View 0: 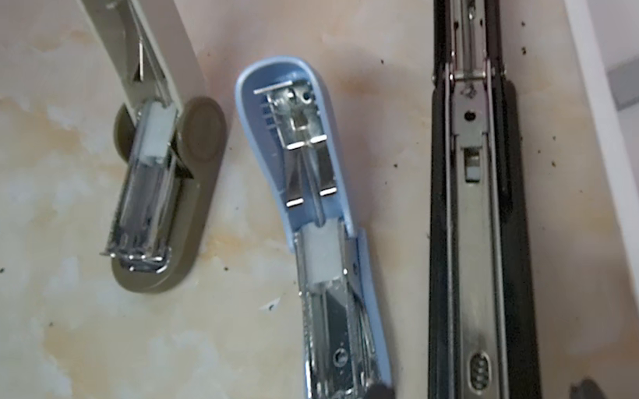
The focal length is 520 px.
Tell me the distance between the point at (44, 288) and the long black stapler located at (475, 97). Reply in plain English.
Close to 0.174 m.
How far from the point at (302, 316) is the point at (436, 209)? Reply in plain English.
I get 0.055 m.
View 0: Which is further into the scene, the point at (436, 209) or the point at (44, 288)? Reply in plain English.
The point at (44, 288) is the farther one.
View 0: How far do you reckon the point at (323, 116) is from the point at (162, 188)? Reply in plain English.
0.068 m or so.
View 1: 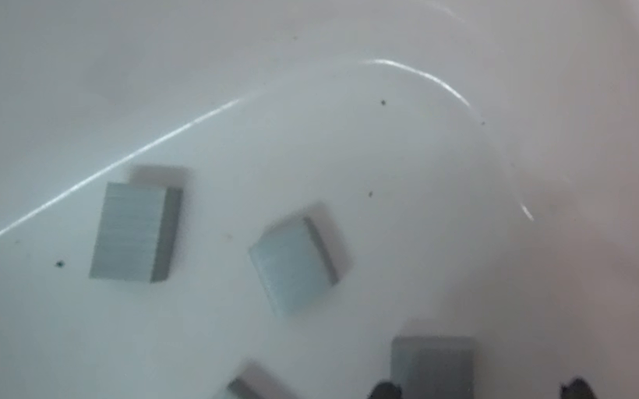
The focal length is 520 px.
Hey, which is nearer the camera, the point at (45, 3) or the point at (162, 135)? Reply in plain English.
The point at (45, 3), I think.
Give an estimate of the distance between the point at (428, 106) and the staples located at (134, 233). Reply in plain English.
I get 0.065 m.
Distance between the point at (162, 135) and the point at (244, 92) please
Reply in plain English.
Somewhere around 0.019 m.
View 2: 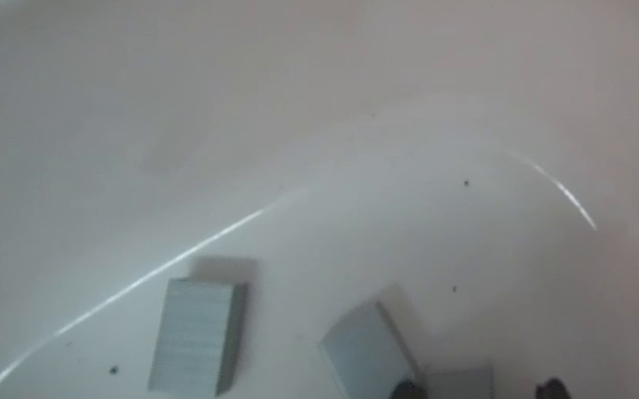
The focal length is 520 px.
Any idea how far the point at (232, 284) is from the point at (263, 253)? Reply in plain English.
Roughly 0.007 m.
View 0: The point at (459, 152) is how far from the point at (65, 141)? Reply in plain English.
They're about 0.170 m apart.
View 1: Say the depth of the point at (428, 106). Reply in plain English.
It's 0.116 m away.
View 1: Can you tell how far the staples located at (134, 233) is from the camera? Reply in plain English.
Somewhere near 0.126 m.
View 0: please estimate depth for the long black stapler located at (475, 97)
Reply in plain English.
I'd say 0.161 m.
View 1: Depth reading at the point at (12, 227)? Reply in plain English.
I'd say 0.135 m.
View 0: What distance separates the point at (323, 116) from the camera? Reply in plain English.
0.171 m, roughly.
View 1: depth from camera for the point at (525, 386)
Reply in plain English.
Maybe 0.110 m.
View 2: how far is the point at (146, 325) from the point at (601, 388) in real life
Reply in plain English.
Roughly 0.087 m.
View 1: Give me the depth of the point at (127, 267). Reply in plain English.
I'd say 0.126 m.
